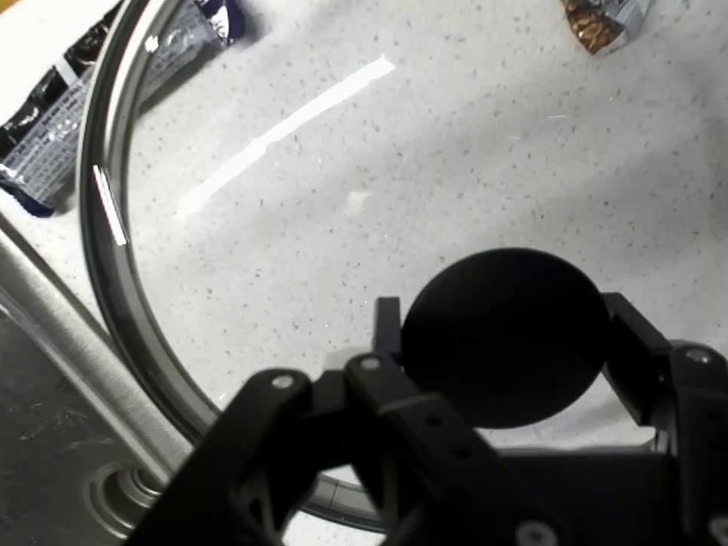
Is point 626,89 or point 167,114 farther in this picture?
point 167,114

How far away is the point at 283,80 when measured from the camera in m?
0.269

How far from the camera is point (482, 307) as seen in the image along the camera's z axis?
14.8cm

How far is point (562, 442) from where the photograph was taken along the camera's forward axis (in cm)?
33.9

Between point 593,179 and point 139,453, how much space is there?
33.6 centimetres

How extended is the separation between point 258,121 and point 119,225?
0.103 m

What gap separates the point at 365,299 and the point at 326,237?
0.042 m

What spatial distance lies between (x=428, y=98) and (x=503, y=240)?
8.3 centimetres

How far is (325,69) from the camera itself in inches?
10.40

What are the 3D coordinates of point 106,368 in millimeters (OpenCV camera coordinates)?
(-159, 59, 356)

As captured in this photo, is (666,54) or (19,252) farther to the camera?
(19,252)

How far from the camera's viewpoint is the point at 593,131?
0.854 feet

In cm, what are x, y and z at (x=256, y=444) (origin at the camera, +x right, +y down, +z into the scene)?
(-1.9, 3.0, 9.9)

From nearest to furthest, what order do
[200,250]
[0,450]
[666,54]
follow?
[666,54] → [200,250] → [0,450]

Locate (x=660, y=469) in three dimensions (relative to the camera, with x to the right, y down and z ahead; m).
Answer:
(0.048, 0.032, 0.087)

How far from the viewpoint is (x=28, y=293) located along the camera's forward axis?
33.8 cm

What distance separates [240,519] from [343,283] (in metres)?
0.230

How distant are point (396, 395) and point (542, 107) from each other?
19.9cm

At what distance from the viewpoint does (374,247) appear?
0.299 metres

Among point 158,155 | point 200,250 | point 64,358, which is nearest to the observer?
point 158,155

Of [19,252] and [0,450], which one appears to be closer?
[19,252]

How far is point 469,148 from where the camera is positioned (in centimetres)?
27.1

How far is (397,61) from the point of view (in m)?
0.258
